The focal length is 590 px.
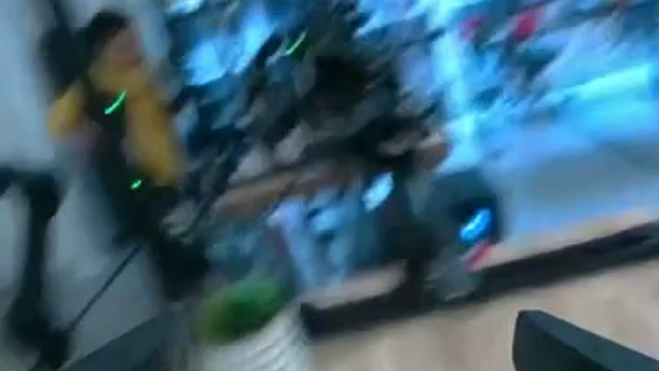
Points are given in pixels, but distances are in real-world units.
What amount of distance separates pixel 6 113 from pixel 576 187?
339.4 cm

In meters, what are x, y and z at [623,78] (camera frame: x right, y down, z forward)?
(2.106, -0.757, 4.340)

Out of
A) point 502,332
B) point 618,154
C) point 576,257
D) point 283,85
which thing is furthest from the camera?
point 618,154

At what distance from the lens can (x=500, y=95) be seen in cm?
432.1

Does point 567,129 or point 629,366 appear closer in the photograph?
point 629,366

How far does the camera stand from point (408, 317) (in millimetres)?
867

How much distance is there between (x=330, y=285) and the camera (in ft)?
3.15

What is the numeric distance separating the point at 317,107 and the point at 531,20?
4.04 m

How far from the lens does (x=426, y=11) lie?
13.619 ft

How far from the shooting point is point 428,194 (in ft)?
2.73

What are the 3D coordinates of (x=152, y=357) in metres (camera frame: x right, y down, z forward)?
(-0.025, 0.025, 0.082)

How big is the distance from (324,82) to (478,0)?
12.789 ft

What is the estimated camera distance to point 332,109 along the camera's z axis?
576 millimetres

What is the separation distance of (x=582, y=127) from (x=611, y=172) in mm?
850

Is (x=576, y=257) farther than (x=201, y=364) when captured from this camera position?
Yes

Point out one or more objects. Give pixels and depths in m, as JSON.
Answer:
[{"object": "pot", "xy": [252, 364], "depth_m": 0.667}]

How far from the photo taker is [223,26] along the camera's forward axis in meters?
3.70

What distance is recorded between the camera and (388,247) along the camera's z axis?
840 millimetres
